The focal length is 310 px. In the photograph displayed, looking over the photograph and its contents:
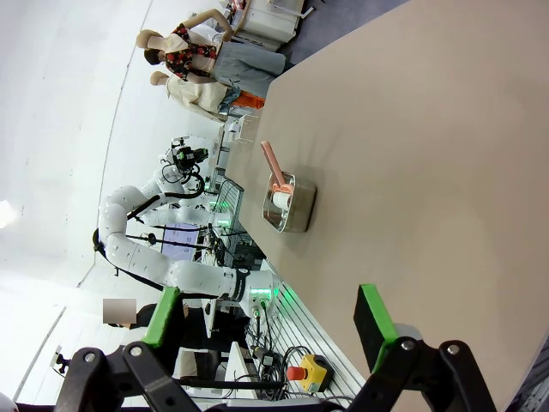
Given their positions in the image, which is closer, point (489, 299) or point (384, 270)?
point (489, 299)

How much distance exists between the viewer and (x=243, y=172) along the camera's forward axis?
2312 millimetres

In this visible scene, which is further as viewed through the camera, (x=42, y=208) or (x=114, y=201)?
(x=42, y=208)

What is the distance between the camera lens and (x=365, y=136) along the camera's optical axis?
1.675ft

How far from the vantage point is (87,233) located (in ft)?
12.793

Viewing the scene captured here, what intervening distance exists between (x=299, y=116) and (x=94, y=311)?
12.612 ft

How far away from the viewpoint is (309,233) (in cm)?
65.1

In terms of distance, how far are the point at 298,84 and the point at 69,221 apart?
4219mm

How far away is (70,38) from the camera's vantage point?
3.491m

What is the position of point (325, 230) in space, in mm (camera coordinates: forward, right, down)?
(587, 96, 35)

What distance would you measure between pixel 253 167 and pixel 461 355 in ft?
3.767

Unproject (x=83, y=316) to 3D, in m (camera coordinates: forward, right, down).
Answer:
(3.226, -2.397, 1.300)

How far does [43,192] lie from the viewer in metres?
3.594

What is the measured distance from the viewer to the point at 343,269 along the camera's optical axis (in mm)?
502

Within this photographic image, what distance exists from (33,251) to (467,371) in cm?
506.0

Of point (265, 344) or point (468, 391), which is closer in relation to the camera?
point (468, 391)

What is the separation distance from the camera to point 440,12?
0.347m
